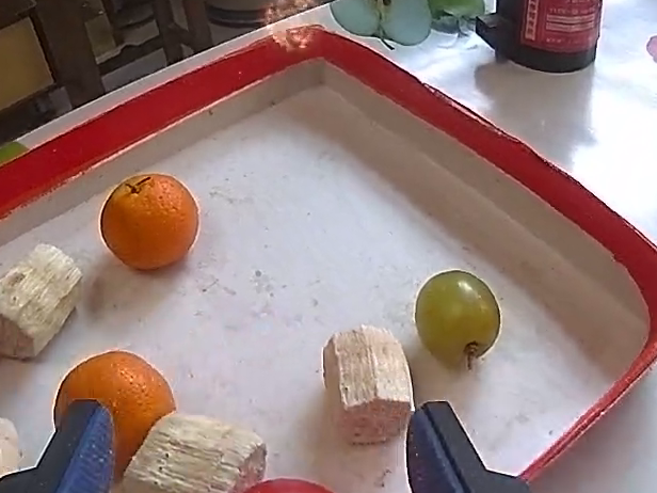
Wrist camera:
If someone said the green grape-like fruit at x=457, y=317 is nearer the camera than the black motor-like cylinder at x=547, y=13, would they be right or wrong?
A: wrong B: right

B

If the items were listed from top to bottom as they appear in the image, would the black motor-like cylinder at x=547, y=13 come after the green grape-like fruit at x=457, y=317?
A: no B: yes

A

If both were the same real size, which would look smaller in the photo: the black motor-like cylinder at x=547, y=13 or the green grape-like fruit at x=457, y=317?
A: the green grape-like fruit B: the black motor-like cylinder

B

